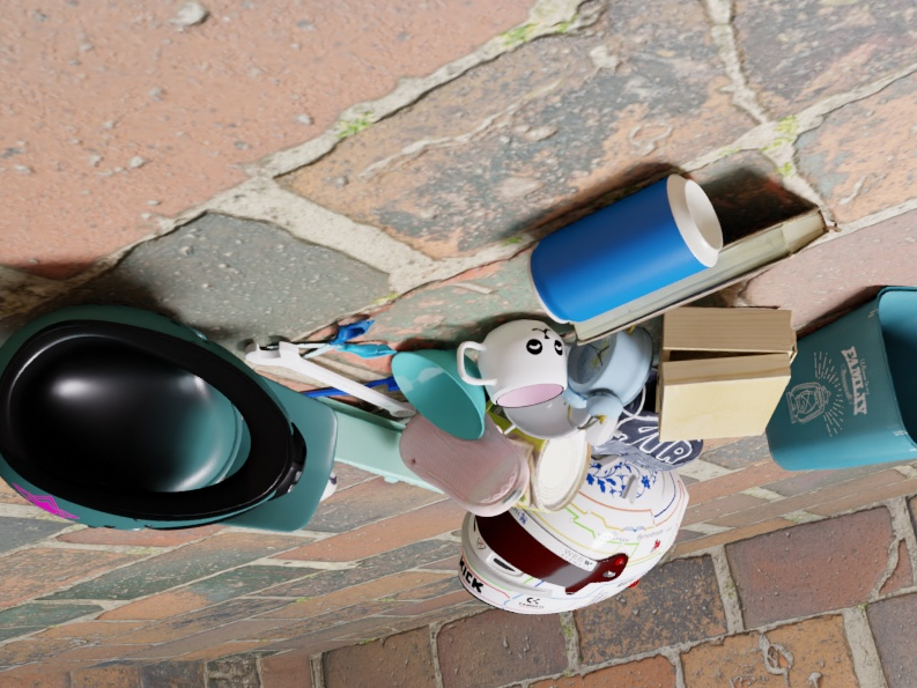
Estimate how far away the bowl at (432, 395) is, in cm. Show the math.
Edge pixels: (406, 352), (476, 439)
True span ≈ 11.6 cm
Apparent span = √((476 − 406)² + (439 − 352)²) = 112 px
Focal length ≈ 1060 px
Depth = focal length × true span ÷ apparent span = 1060 × 11.6 ÷ 112 = 109.8 cm
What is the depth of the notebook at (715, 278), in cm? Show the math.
Edge pixels: (578, 342), (823, 219)
True span ≈ 24.7 cm
Apparent span = √((823 − 578)² + (342 − 219)²) = 274 px
Depth = focal length × true span ÷ apparent span = 1060 × 24.7 ÷ 274 = 95.6 cm
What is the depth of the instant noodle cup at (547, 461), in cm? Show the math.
Edge pixels: (491, 407), (565, 506)
True span ≈ 14.4 cm
Apparent span = √((565 − 491)² + (506 − 407)²) = 124 px
Depth = focal length × true span ÷ apparent span = 1060 × 14.4 ÷ 124 = 123.1 cm
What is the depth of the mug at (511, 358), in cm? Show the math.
Edge pixels: (456, 361), (565, 361)
True span ≈ 10.9 cm
Apparent span = 565 − 456 = 109 px
Depth = focal length × true span ÷ apparent span = 1060 × 10.9 ÷ 109 = 106.0 cm
